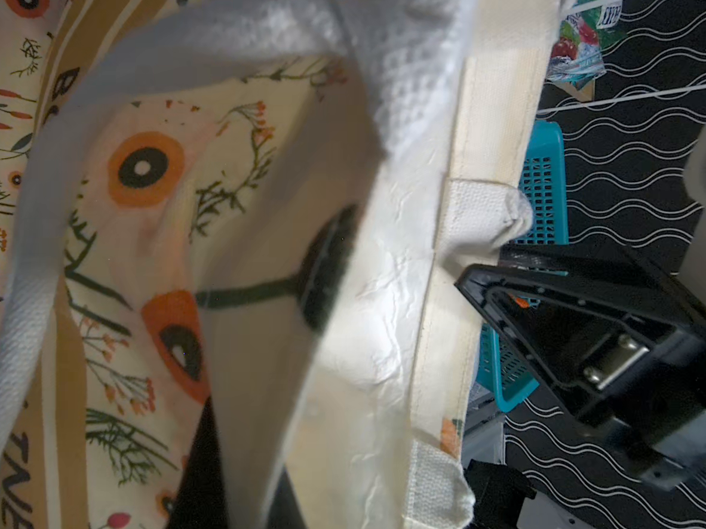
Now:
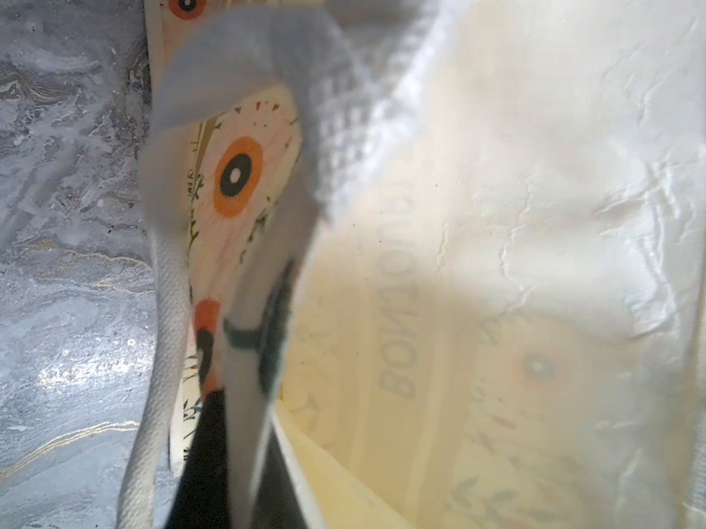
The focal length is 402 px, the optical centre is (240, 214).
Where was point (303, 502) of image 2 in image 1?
moved
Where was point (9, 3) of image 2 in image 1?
out of view
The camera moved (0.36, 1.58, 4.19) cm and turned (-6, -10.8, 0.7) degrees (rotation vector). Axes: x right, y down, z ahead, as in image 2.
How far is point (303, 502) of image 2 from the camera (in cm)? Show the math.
Match in image 1: it moved, so can't triangulate
Depth ≈ 6.3 cm
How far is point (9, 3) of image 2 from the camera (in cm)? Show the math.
Match in image 1: out of view, so can't triangulate
Depth ≈ 25.9 cm
